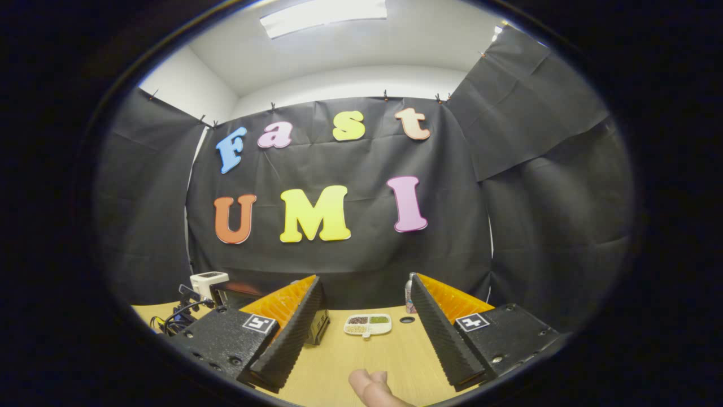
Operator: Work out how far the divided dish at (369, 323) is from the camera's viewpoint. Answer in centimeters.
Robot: Roughly 50.8 centimeters from the viewpoint.
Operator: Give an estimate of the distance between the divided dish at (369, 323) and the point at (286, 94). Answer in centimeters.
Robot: ~217.3 centimeters
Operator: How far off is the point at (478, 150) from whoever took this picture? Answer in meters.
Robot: The camera is 0.845 meters from the point at (478, 150).
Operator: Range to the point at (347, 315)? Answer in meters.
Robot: Somewhere near 0.608 meters.
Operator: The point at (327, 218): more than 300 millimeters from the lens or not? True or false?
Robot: True
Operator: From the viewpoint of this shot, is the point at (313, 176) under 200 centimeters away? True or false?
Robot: True
